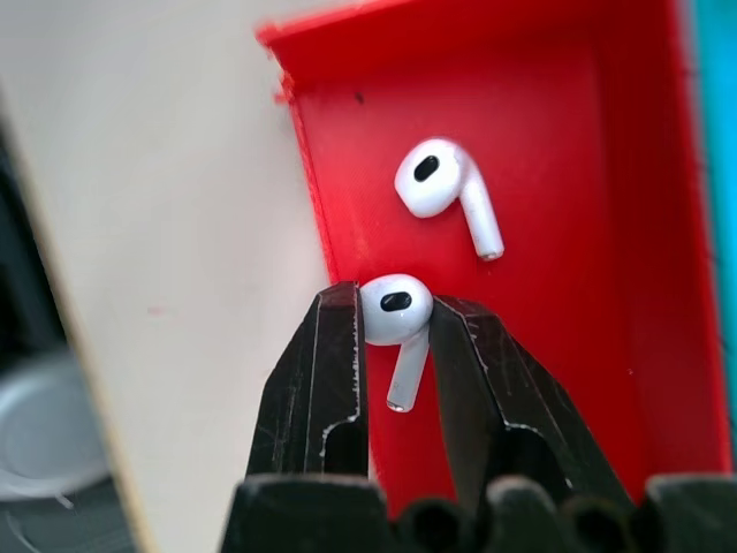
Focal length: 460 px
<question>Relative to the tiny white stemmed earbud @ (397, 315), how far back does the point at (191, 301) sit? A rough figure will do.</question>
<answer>Estimated 20 millimetres.</answer>
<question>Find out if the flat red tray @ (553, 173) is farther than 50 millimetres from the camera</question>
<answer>Yes</answer>
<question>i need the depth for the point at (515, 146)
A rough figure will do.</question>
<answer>Maybe 103 millimetres.</answer>
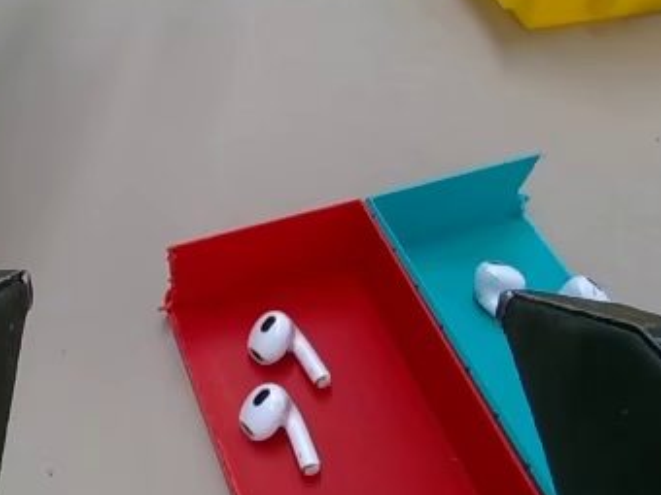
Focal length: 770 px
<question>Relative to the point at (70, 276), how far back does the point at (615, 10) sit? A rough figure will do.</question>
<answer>Estimated 127 millimetres.</answer>
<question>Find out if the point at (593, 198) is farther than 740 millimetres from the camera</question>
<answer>No</answer>
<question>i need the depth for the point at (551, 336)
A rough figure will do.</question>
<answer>Maybe 96 millimetres.</answer>
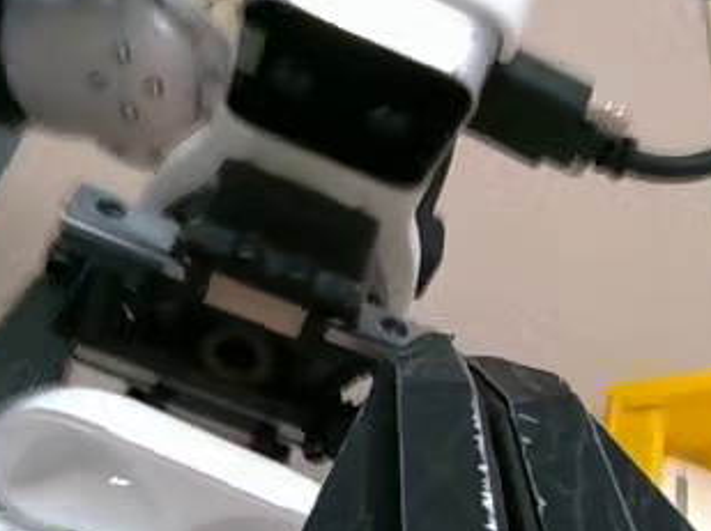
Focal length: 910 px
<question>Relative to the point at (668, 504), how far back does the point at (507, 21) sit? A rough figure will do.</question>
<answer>Estimated 89 millimetres.</answer>
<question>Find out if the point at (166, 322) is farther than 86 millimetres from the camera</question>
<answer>Yes</answer>
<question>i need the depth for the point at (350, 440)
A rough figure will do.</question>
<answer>Maybe 74 millimetres.</answer>
